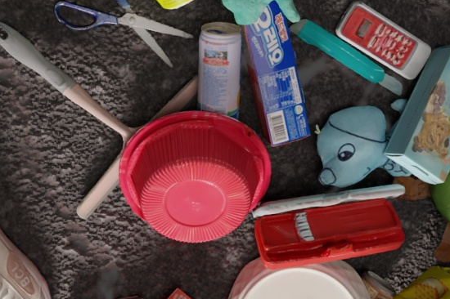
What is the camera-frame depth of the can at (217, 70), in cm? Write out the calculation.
Opposite edges: (221, 21), (218, 113)
Actual size parallel to the image plane ≈ 11.4 cm
Size in the image = √((221 - 218)² + (113 - 21)²) = 92 px
Focal length ≈ 750 px
Depth = focal length · actual size / size in the image = 750 · 11.4 / 92 = 92.9 cm
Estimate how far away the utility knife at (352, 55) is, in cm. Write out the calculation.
Opposite edges: (294, 23), (402, 89)
Actual size parallel to the image plane ≈ 17.0 cm
Size in the image = √((402 - 294)² + (89 - 23)²) = 127 px
Depth = focal length · actual size / size in the image = 750 · 17.0 / 127 = 100.4 cm
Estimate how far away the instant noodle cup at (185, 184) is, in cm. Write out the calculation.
Opposite edges: (118, 176), (270, 176)
Actual size parallel to the image plane ≈ 18.8 cm
Size in the image = 270 - 118 = 152 px
Depth = focal length · actual size / size in the image = 750 · 18.8 / 152 = 92.8 cm
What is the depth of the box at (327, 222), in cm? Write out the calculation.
Opposite edges: (255, 237), (399, 218)
Actual size parallel to the image plane ≈ 19.2 cm
Size in the image = √((399 - 255)² + (237 - 218)²) = 145 px
Depth = focal length · actual size / size in the image = 750 · 19.2 / 145 = 99.3 cm
